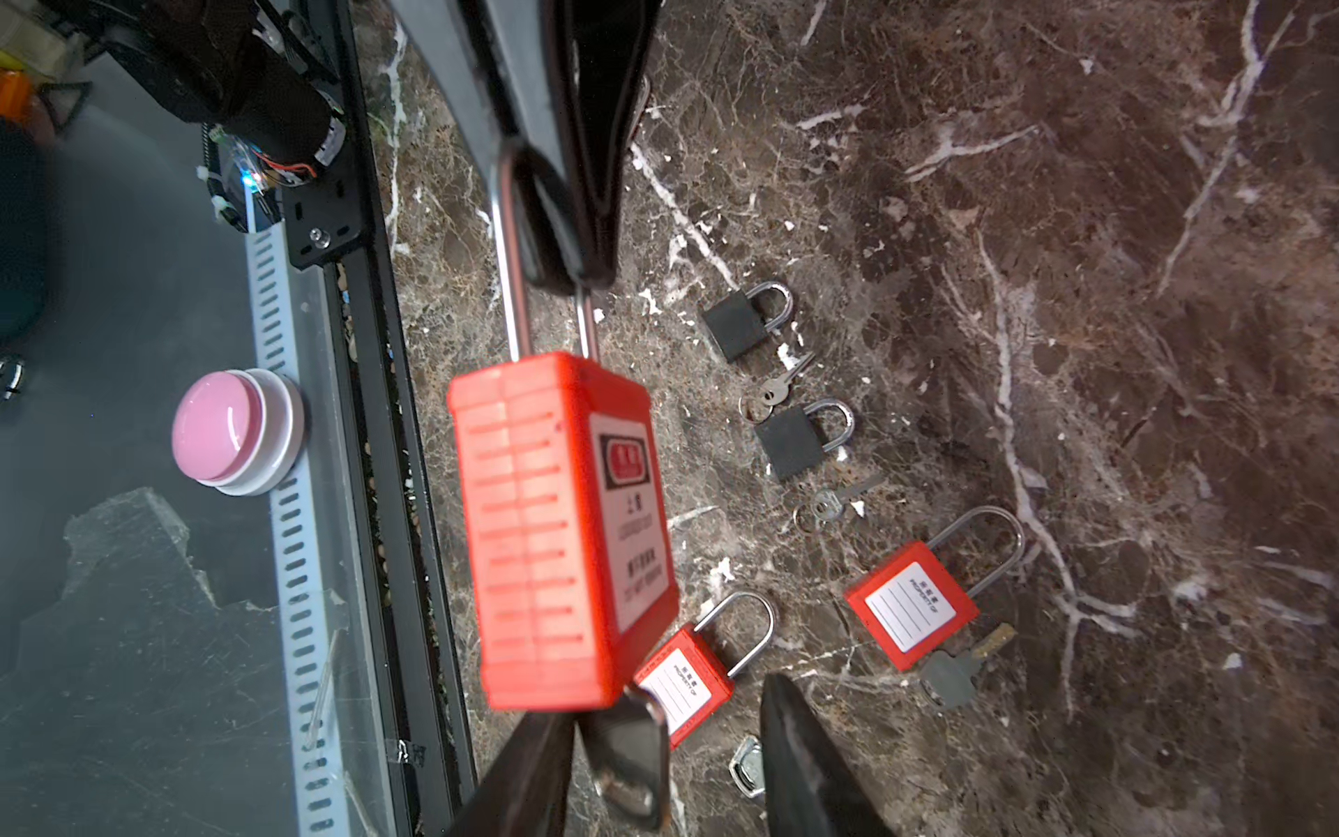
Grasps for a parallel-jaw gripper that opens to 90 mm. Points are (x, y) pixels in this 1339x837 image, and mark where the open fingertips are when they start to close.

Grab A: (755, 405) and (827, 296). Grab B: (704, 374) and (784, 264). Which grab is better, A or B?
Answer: B

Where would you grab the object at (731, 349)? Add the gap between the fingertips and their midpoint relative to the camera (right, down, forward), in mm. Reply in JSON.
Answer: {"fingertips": [[729, 282], [775, 359]], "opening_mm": 53, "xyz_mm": [52, -61, 280]}

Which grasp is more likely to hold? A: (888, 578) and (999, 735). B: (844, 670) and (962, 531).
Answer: B

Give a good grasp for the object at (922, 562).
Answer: [[849, 641], [957, 556]]

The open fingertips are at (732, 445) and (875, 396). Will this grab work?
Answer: Yes

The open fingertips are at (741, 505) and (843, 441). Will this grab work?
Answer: No

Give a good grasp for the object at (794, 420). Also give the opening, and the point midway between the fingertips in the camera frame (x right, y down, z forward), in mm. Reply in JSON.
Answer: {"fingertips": [[784, 391], [831, 479]], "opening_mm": 53, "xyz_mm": [80, 2, 263]}

